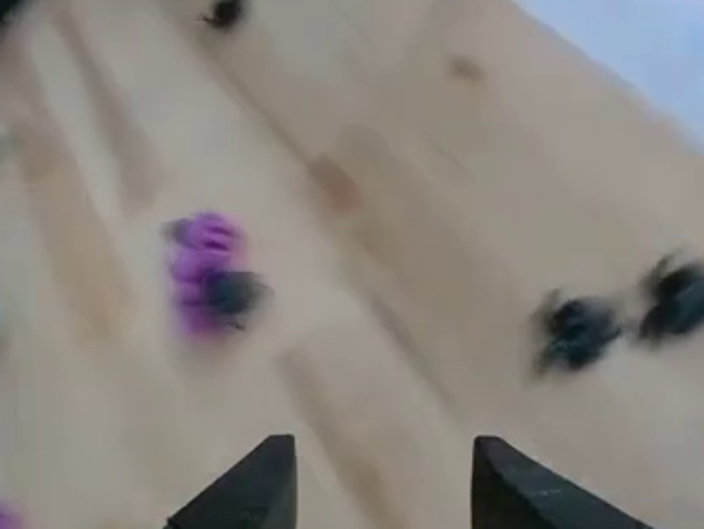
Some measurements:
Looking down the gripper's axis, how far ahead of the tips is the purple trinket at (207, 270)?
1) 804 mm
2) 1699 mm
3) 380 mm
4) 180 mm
4
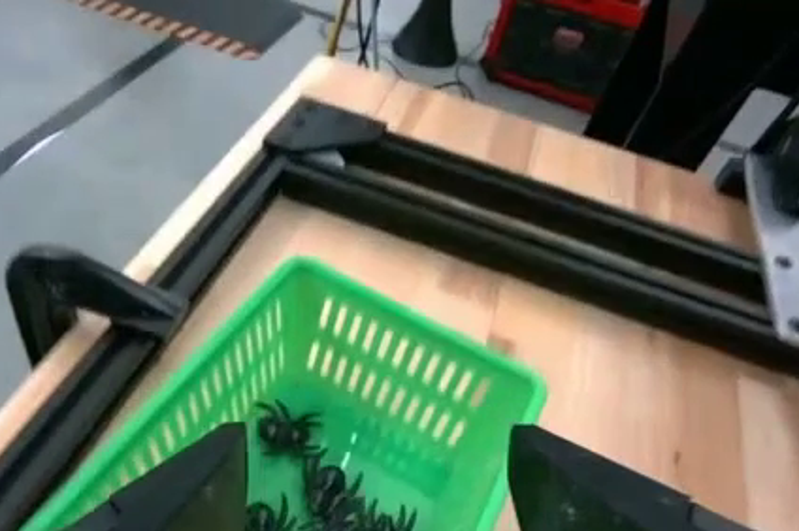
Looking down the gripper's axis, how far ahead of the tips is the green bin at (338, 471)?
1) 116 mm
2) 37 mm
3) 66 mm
1
